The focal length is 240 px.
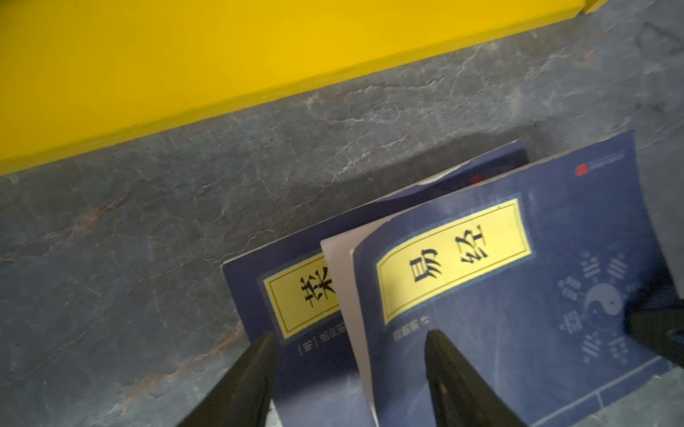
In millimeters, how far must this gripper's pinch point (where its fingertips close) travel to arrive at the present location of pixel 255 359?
34

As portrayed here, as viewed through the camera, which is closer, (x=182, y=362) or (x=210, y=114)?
(x=182, y=362)

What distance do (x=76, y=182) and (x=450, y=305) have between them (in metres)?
0.24

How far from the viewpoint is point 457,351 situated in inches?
3.20

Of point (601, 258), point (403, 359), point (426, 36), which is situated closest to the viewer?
point (403, 359)

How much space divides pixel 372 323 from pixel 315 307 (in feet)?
0.10

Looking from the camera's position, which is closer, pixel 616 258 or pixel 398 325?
pixel 398 325

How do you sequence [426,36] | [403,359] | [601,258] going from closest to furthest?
[403,359] → [601,258] → [426,36]

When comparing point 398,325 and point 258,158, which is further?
point 258,158

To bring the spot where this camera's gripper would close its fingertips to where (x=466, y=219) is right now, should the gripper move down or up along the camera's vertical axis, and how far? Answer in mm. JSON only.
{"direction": "up", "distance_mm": 46}

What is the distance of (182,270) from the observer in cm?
14.9

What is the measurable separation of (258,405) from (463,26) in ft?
0.80

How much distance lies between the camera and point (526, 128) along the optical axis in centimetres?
18.2

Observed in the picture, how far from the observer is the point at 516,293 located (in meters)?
0.13

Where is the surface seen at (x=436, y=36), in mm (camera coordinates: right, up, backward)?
(67, 120, -178)

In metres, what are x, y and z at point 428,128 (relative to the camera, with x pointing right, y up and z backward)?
(0.060, 0.056, -0.176)

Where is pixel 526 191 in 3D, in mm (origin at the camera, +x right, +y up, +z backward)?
(100, 10, -134)

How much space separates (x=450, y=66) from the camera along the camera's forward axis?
18.6 centimetres

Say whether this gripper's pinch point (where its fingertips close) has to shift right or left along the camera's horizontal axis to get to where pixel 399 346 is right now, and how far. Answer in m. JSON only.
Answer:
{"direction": "right", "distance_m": 0.027}

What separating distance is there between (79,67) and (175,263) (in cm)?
13.2

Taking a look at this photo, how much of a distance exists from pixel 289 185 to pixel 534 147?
18.3 cm

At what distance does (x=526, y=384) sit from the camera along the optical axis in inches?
5.11

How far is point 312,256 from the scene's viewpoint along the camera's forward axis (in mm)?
124

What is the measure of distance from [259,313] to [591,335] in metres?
0.18

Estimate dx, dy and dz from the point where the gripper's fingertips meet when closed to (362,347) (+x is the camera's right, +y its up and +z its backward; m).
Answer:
(0.008, -0.010, -0.020)

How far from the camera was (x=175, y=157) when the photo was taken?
160 mm

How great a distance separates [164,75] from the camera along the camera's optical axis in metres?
0.16
